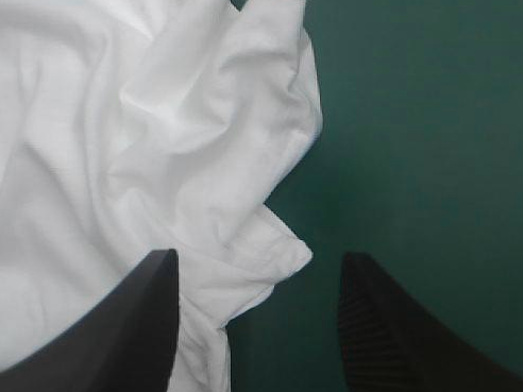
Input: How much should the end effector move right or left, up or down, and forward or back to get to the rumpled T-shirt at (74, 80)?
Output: Left by 10.2 cm; up by 0.5 cm; forward by 18.9 cm
